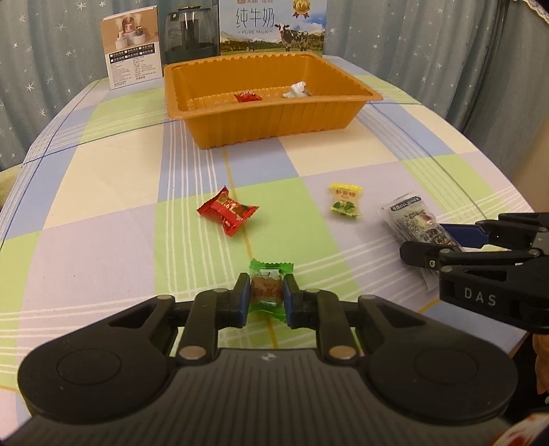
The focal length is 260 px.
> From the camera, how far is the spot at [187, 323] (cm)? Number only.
7.4
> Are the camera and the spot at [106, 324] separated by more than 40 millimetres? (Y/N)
Y
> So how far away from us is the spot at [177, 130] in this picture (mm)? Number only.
327
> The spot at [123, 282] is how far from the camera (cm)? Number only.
17.5
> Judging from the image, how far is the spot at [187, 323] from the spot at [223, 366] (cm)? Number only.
2.4
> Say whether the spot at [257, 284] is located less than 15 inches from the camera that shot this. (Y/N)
Y
